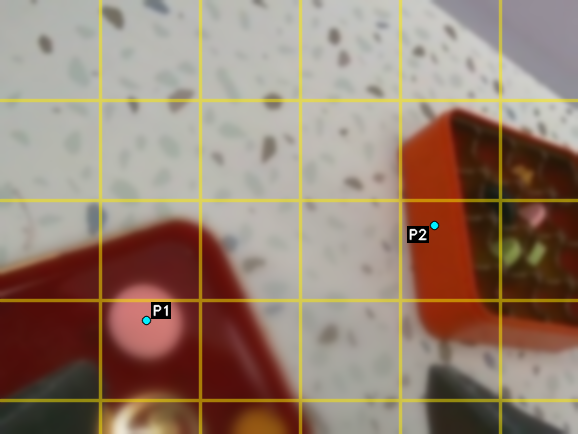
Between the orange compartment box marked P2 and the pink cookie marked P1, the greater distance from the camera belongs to the orange compartment box.
